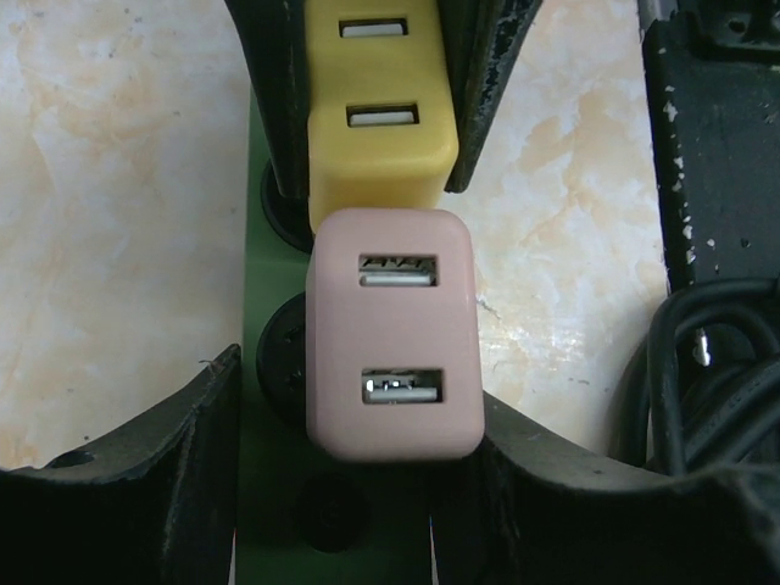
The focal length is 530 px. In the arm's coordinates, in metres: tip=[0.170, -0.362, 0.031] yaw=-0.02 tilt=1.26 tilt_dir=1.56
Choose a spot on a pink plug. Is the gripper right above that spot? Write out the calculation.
Pink plug: pixel (394, 335)
Going straight down, the gripper lands at: (334, 360)
Error right in the picture: about 0.012 m
Error up in the picture: about -0.014 m, after correcting for the viewing angle (in raw pixels, the point is above the landing spot)
Picture right, in the arm's axes = (cos(yaw), sin(yaw)) = (cos(-0.02), sin(-0.02)) = (1.000, -0.020)
Picture up, in the arm's axes = (-sin(yaw), cos(yaw)) = (0.020, 1.000)
Move = error right * picture right + error up * picture up = 0.012 * (1.000, -0.020) + (-0.014) * (0.020, 1.000) = (0.012, -0.014) m
Target = tip + move = (0.170, -0.362) + (0.012, -0.014) = (0.182, -0.376) m
Distance to move = sqrt(0.012^2 + (-0.014)^2) = 0.018 m
Lined up (within 0.02 m)? 0.018 < 0.02, so yes
